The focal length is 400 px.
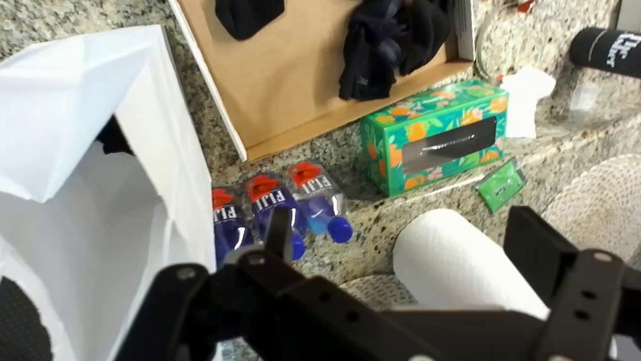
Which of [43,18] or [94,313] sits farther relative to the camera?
[43,18]

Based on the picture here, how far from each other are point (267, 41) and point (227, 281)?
1.600ft

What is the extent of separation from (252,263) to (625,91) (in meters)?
1.008

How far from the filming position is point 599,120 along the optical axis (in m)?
0.742

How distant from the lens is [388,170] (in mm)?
601

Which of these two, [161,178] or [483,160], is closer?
[161,178]

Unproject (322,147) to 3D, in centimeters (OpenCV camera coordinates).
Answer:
(0.3, -5.4, 64.8)

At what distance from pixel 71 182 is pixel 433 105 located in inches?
19.58

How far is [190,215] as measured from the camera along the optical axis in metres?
0.315

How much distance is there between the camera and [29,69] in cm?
35.1

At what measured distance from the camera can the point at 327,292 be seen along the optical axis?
9.4 centimetres

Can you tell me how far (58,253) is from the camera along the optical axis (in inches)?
13.23

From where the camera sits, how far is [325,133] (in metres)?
0.640

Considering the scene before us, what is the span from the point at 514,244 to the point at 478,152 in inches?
20.88

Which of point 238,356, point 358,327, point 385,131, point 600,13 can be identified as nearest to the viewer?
point 358,327

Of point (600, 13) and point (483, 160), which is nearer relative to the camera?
point (483, 160)

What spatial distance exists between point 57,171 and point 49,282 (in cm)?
11.1

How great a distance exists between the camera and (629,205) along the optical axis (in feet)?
2.700

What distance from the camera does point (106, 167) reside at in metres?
0.529

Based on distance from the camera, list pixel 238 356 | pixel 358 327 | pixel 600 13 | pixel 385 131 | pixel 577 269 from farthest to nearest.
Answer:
pixel 600 13 → pixel 238 356 → pixel 385 131 → pixel 577 269 → pixel 358 327

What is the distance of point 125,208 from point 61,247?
190 mm

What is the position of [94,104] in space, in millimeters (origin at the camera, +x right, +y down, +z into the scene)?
(-160, -54, 285)

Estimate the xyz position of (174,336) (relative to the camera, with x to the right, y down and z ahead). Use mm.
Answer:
(-32, 34, 86)
